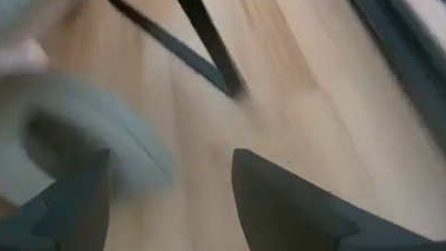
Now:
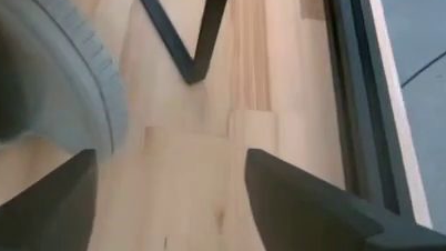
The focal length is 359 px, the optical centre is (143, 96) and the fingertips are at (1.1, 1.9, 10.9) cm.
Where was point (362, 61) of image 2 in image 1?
[389, 18]
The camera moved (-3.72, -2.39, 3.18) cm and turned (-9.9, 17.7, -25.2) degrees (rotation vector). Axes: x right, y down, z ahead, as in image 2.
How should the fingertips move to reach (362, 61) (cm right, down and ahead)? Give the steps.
Same point in image 1: (389, 18)
Lens distortion: small
With the camera's turn undone = (389, 18) rotated by (9.9, -17.7, 25.2) degrees = (278, 47)
Shift in x = 278 - 362 = -84 px
Pixels from centre = 278 - 143 = 135 px
Depth = (focal length * move right - pixels from centre * move ahead) / shift = (359 * (-3.72) - 135 * 3.18) / (-84) = (-1335.48 - 429.3) / (-84) = -1764.78 / (-84) = 21.0 cm
Right of the camera = (x - centre x) * depth / focal length = (362 - 143) * 21.0 / 359 = 12.8 cm
Down from the camera = (y - centre y) * depth / focal length = (61 - 96) * 21.0 / 359 = -2.0 cm
From the fingertips = (right, down, depth) - fingertips = (12.8, -2.0, 21.0) - (1.1, 1.9, 10.9) = (11.7, -3.9, 10.1) cm
Would the fingertips close on that exact spot? no
